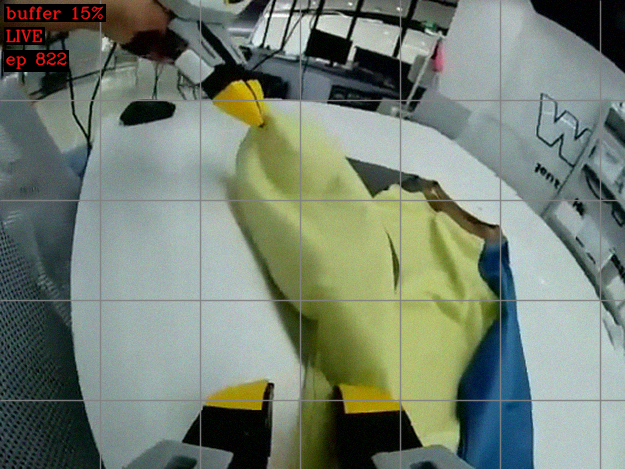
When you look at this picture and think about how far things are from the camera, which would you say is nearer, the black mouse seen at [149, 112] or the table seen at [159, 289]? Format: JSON {"value": "table"}
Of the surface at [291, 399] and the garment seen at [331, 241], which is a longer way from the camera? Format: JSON {"value": "garment seen at [331, 241]"}
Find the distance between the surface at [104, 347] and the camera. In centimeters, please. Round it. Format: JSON {"value_cm": 10}
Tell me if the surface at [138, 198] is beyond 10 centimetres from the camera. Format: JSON {"value": true}
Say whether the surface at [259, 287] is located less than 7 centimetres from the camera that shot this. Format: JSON {"value": false}
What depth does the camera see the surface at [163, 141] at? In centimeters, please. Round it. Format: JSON {"value_cm": 29}
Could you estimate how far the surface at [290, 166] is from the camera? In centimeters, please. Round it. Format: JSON {"value_cm": 19}
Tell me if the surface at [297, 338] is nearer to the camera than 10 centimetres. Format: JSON {"value": false}
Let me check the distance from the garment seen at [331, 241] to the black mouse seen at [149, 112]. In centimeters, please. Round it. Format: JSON {"value_cm": 39}
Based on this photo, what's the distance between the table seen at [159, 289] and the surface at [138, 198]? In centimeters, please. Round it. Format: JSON {"value_cm": 11}
